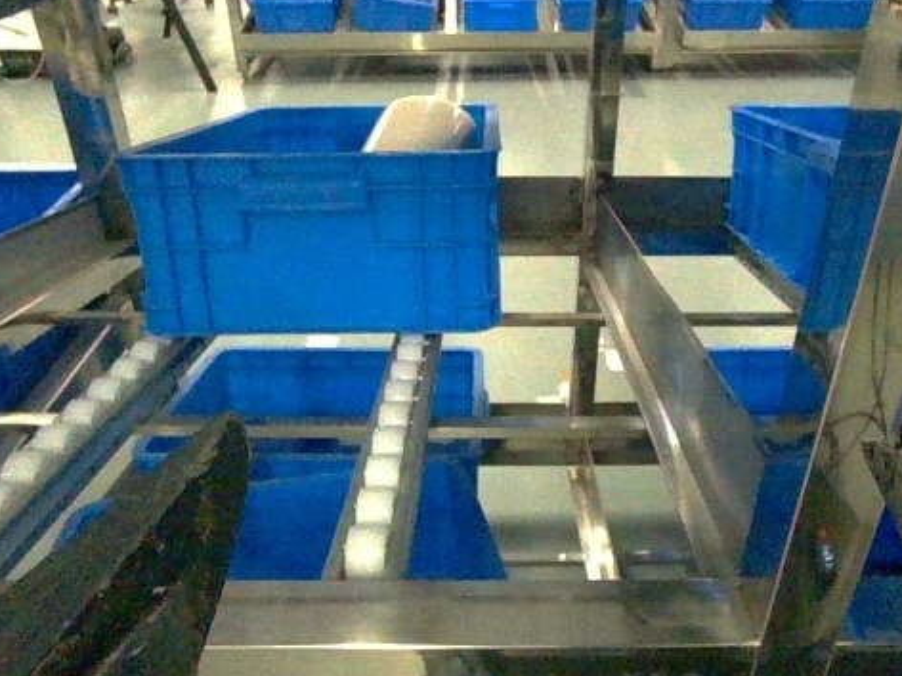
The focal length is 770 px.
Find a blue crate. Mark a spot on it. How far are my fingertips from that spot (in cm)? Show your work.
Where the fingertips would meet: at (575, 441), depth ≈ 10.0 cm
Blue crate: at (274, 228), depth ≈ 64.1 cm
Ahead = object depth - fingertip depth = 64.1 - 10.0 = 54.1 cm
Right of the fingertips ≈ -20.4 cm
Down from the fingertips ≈ -5.5 cm
Total distance = √(ahead² + right² + down²) = √(54.1² + (-20.4)² + (-5.5)²) = 58.1 cm
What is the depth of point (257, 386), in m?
1.202
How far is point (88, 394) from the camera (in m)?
0.590
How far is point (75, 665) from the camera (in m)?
0.066
